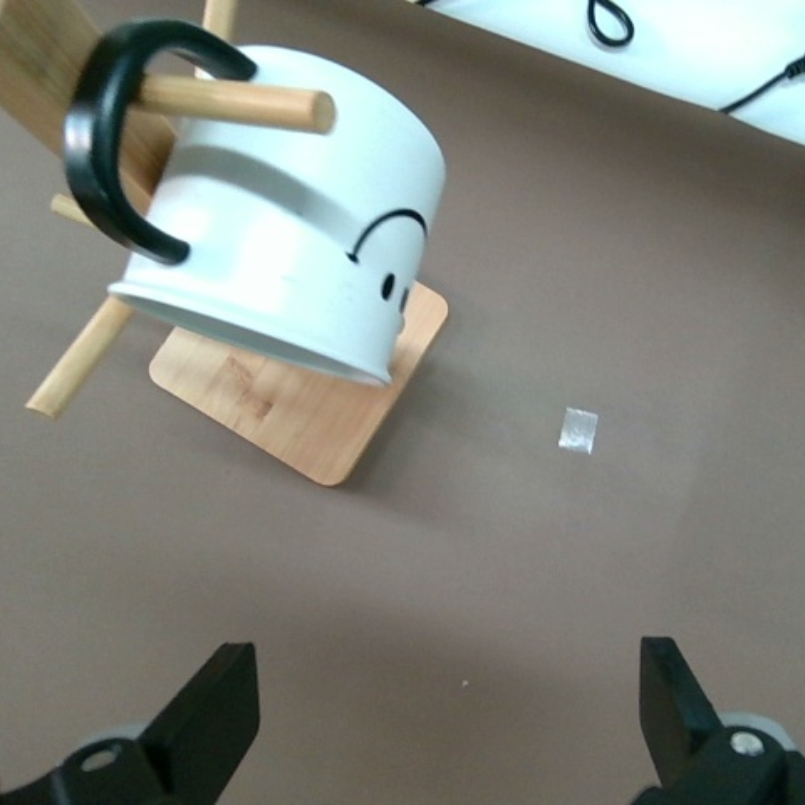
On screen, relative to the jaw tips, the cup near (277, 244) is higher.
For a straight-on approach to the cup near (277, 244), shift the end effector 52 mm left and 108 mm up.
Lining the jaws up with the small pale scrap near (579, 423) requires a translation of 72 mm right and 24 mm up.
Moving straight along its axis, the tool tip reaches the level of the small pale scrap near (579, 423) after 314 mm.
